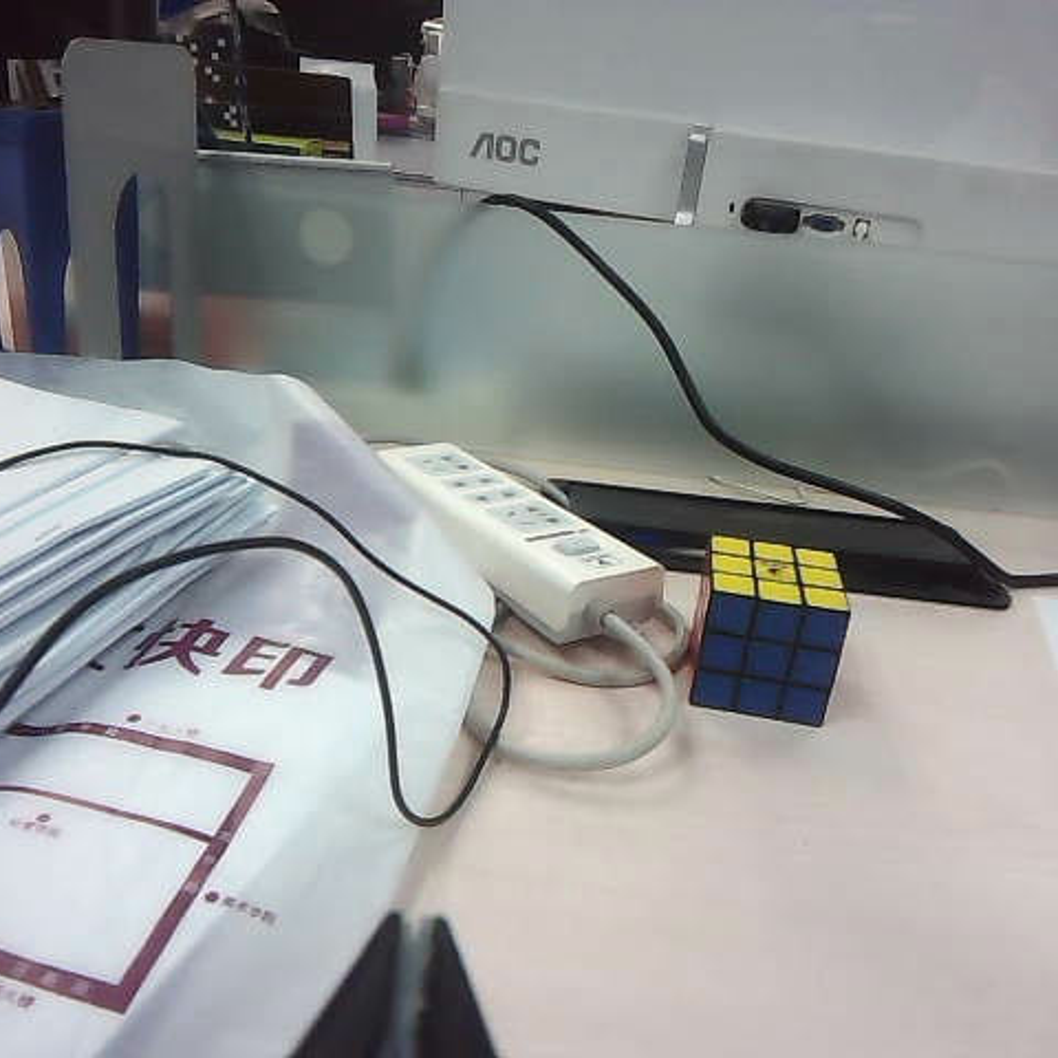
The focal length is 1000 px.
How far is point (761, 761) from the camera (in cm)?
40.7
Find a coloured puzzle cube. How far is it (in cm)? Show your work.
Pixel: (774, 611)
Opposite edges: (757, 716), (785, 546)
Apparent span = √((785 − 757)² + (716 − 546)²) = 172 px
True span ≈ 7.7 cm
Distance = focal length × true span / apparent span = 1000 × 7.7 / 172 = 44.8 cm
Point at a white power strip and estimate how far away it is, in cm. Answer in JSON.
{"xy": [565, 574], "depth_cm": 44.6}
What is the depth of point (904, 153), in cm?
73.1
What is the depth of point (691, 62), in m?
0.754
